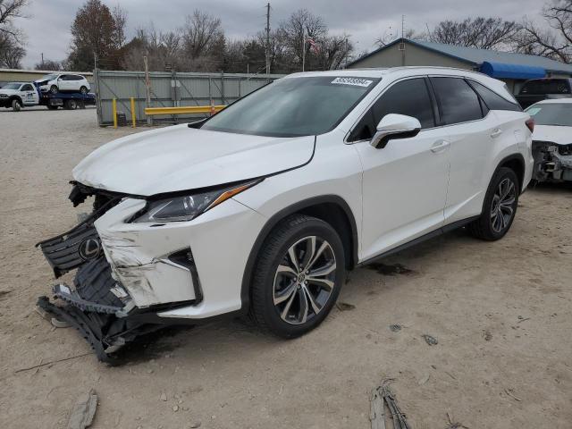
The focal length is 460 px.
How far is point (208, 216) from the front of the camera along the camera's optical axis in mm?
2445

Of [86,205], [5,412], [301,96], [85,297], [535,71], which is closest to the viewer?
[5,412]

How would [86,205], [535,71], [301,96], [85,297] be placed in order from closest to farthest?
[85,297] < [301,96] < [86,205] < [535,71]

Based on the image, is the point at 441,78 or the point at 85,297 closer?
the point at 85,297

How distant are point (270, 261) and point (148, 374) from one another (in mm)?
984

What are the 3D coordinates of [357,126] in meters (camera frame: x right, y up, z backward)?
(0.51, 0.62, -3.26)

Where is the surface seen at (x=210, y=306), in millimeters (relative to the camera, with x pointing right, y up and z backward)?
(-415, -503, -2543)

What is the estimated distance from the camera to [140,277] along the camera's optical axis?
2488 millimetres

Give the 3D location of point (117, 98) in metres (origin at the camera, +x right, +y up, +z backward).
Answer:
(-7.26, 4.99, -19.95)

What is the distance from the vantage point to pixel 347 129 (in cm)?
320

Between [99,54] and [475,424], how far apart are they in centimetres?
7546

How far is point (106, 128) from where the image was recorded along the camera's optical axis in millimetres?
18469

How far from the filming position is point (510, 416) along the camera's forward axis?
238 centimetres

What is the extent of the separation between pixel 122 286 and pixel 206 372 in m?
0.71

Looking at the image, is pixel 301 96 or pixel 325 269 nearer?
pixel 325 269

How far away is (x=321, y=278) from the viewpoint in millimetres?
3096

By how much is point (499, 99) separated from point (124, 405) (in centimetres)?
444

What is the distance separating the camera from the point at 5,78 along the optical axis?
48688mm

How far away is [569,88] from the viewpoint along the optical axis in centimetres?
1426

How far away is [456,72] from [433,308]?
2.30m

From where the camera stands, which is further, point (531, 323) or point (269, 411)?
point (531, 323)

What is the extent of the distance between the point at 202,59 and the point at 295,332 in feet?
202

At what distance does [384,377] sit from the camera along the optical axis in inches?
106
